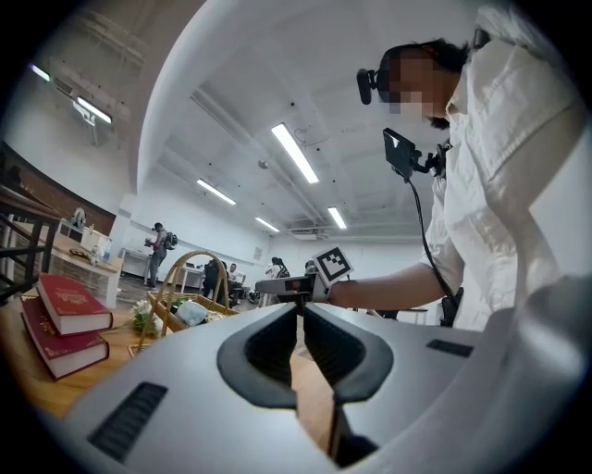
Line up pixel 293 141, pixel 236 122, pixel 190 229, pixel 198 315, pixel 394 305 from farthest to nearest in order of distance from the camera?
pixel 190 229 → pixel 236 122 → pixel 293 141 → pixel 394 305 → pixel 198 315

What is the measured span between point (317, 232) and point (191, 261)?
4.679 m

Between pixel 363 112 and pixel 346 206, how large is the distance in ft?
10.254

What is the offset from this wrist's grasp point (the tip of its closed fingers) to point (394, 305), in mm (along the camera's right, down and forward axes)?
(185, 85, 122)

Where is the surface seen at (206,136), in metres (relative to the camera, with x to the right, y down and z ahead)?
(-2.056, -2.250, 2.418)

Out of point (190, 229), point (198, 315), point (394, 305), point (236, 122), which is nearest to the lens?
point (198, 315)

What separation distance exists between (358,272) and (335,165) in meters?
3.526

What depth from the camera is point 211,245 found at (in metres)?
4.537

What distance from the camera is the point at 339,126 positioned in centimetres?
215.2

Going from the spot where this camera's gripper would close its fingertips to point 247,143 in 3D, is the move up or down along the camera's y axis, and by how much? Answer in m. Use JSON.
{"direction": "up", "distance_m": 1.984}

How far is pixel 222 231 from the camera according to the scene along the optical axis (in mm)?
4932

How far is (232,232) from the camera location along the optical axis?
5298 millimetres

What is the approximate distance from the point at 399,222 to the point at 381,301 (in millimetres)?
5117

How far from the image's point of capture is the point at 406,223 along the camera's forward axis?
3.986m

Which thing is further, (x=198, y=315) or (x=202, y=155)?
(x=202, y=155)

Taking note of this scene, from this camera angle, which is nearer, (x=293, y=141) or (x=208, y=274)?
(x=293, y=141)

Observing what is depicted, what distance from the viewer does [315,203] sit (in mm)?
4699

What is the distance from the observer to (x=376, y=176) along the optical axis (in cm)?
315.7

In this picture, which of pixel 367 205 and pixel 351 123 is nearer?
pixel 351 123

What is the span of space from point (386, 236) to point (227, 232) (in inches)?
228.41

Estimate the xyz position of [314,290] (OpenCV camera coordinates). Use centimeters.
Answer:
(3.0, 9.8, 24.3)

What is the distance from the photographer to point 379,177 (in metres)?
3.155

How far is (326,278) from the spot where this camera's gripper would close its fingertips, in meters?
0.148

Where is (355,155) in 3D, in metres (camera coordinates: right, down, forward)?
(1.270, -1.800, 2.712)

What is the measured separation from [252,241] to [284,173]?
3781mm

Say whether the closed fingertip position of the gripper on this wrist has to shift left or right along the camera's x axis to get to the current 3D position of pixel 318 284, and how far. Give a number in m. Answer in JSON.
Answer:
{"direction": "right", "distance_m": 0.030}

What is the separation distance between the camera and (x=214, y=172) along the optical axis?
3556 millimetres
